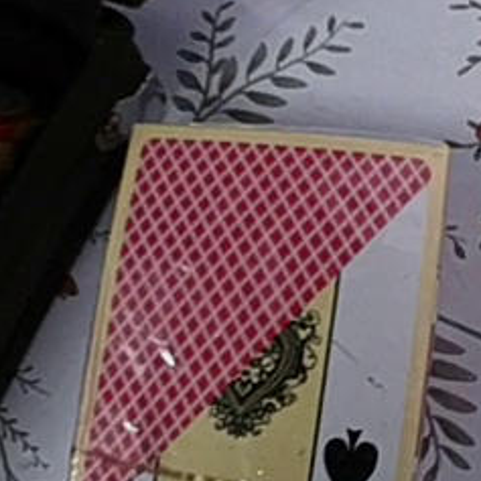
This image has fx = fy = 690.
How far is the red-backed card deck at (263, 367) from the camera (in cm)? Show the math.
Actual size: about 6.3 cm
Edge pixels: (92, 347), (422, 387)
Size in the image = sqrt((422 - 92)^2 + (387 - 347)^2) = 332 px
Distance = focal length * actual size / size in the image = 690 * 6.3 / 332 = 13.1 cm
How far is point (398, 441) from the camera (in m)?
0.119
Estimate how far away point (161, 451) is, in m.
0.125
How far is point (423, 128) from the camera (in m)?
0.148
